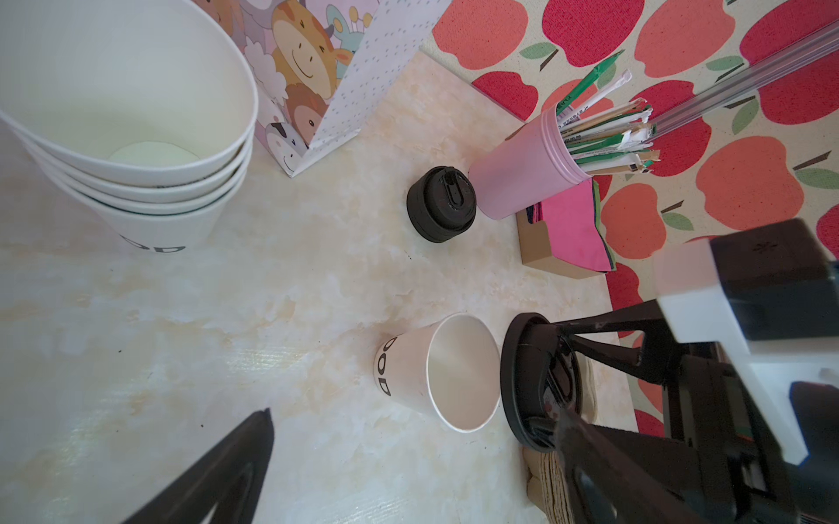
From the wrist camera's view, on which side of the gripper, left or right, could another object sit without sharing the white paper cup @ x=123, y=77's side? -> Right
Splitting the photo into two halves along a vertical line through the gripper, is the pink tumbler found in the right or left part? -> Right
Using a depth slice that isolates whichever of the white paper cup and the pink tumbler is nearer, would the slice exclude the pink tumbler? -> Yes
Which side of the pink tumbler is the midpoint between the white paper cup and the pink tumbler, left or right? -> Left
